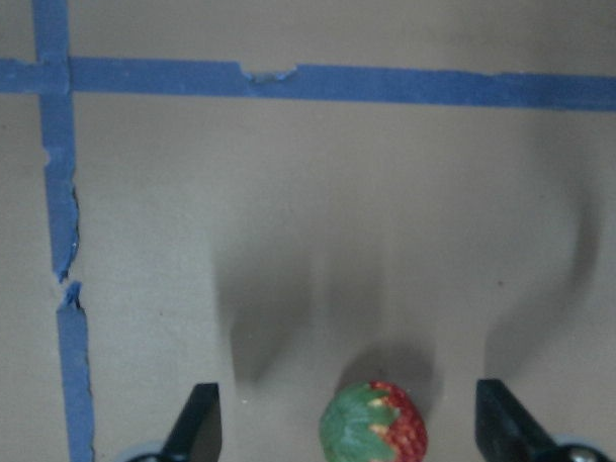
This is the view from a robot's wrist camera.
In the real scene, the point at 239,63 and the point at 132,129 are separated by 0.04 meters, point to point.
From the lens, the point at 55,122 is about 0.14 meters away.
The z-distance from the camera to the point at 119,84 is 0.14 meters.
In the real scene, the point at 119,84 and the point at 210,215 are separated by 0.05 meters, point to point.
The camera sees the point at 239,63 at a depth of 0.13 meters.
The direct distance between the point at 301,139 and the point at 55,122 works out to 0.07 meters.
